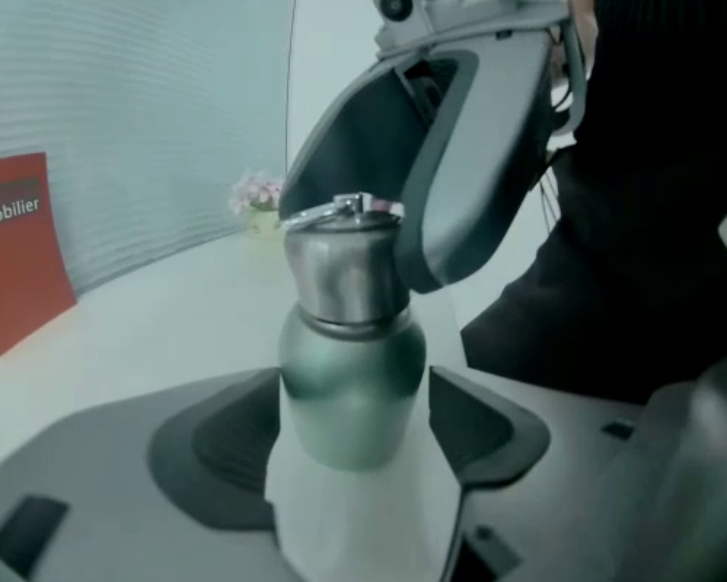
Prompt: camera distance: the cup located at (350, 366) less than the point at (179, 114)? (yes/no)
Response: Yes

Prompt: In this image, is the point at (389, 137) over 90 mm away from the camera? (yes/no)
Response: Yes

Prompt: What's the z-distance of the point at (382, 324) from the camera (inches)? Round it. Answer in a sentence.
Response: The depth of the point at (382, 324) is 3 in.

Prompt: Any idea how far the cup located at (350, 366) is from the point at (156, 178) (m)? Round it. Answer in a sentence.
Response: In the real scene, the cup located at (350, 366) and the point at (156, 178) are separated by 0.64 m, point to point.

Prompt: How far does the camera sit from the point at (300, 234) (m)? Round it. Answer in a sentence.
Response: The depth of the point at (300, 234) is 0.07 m.

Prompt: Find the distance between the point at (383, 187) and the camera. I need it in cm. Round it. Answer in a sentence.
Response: In this image, the depth of the point at (383, 187) is roughly 13 cm.

